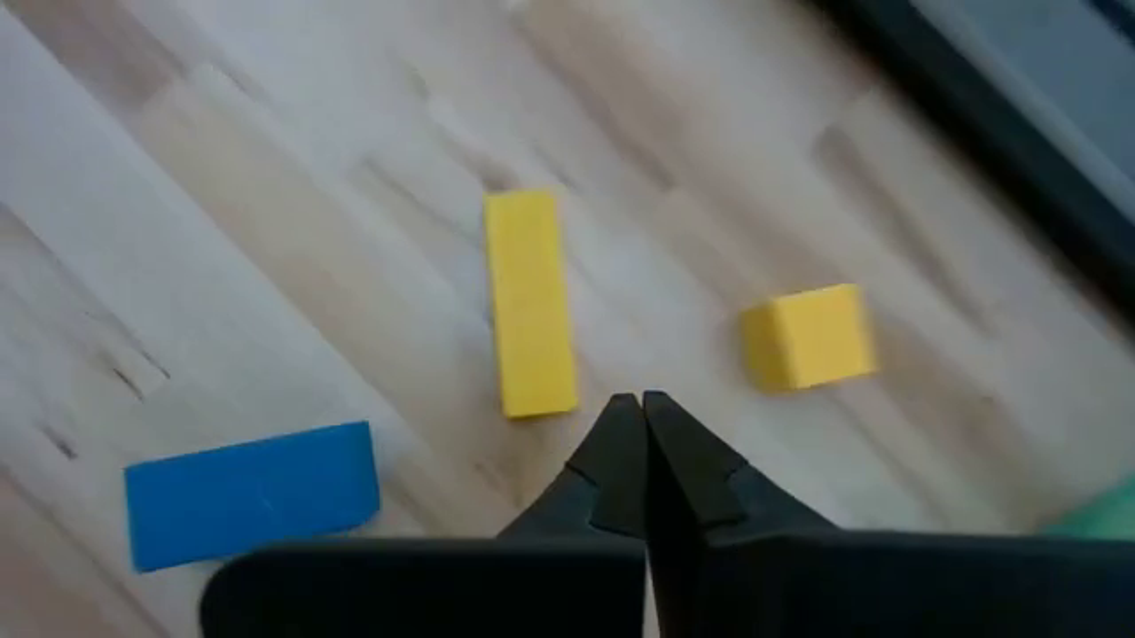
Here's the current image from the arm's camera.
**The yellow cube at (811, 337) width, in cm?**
3.0 cm.

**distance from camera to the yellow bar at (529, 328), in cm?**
19.1 cm.

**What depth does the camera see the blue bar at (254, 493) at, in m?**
0.161 m.

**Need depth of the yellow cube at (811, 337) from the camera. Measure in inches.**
7.2 in.

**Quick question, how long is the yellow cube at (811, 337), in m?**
0.043 m.

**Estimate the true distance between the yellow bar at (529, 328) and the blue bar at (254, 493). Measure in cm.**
9.3 cm.

